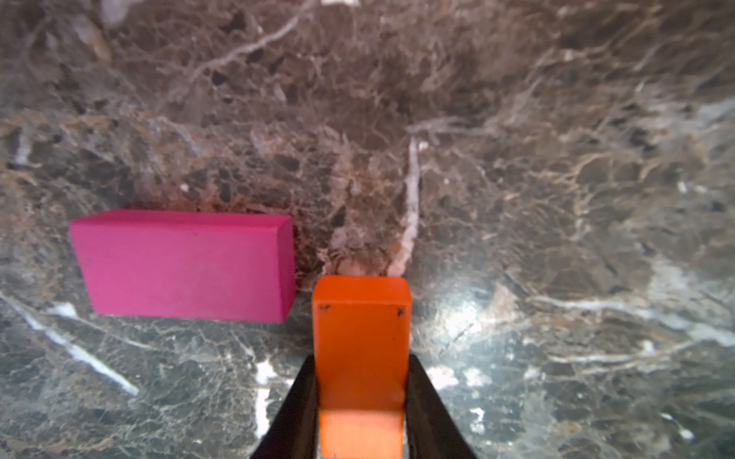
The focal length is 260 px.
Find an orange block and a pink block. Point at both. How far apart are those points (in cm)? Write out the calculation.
Orange block: at (361, 308), depth ~ 7.4 cm
Pink block: at (192, 265), depth ~ 7.4 cm
Difference across the image ~ 4.9 cm
Depth difference = 7.4 - 7.4 = 0.0 cm
Straight-line distance = sqrt(difference across the image**2 + depth difference**2) = sqrt(4.9**2 + 0.0**2) = 4.9 cm
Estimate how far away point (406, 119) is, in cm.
7.5
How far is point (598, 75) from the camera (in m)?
0.07
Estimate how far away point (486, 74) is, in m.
0.07
